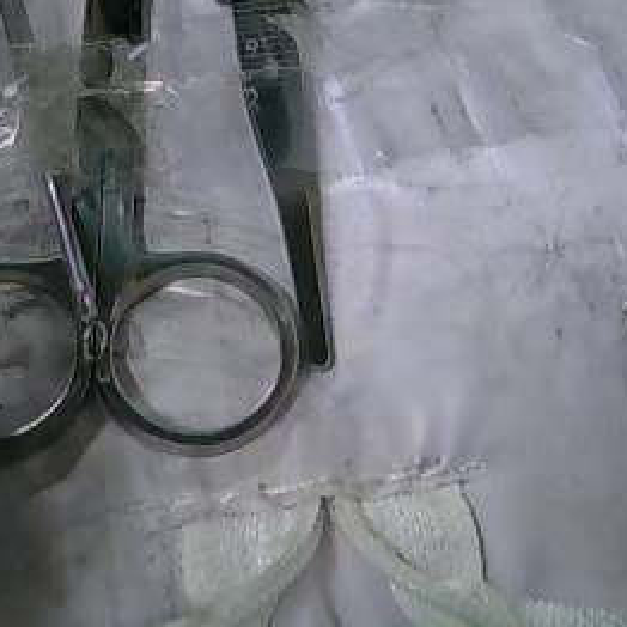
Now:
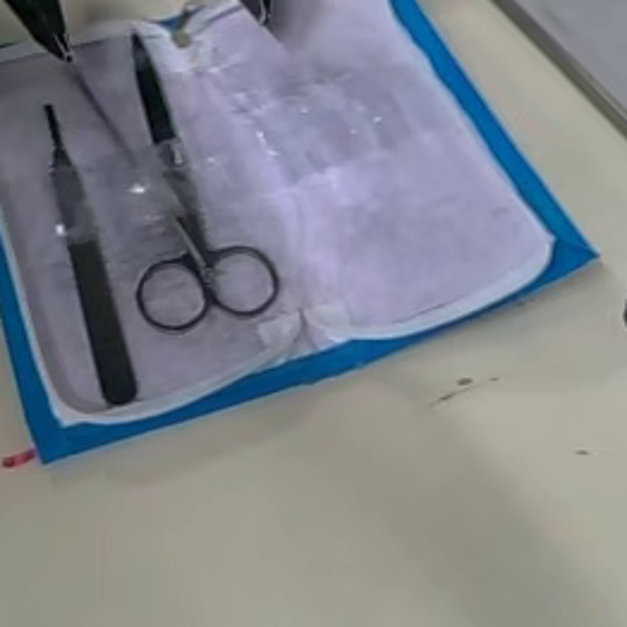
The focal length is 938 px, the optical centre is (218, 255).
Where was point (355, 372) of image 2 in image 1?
out of view
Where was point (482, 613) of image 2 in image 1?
out of view
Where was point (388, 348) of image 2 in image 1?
out of view
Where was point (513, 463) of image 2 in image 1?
out of view
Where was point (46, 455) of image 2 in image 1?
out of view
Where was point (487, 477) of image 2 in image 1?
out of view
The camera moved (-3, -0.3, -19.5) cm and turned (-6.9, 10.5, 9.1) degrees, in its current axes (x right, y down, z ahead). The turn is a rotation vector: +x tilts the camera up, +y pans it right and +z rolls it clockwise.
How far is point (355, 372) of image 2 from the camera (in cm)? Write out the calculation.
In image 1: out of view, so can't triangulate
Depth by eye ≈ 28.0 cm
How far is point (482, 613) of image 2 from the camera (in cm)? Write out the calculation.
In image 1: out of view, so can't triangulate
Depth by eye ≈ 24.4 cm
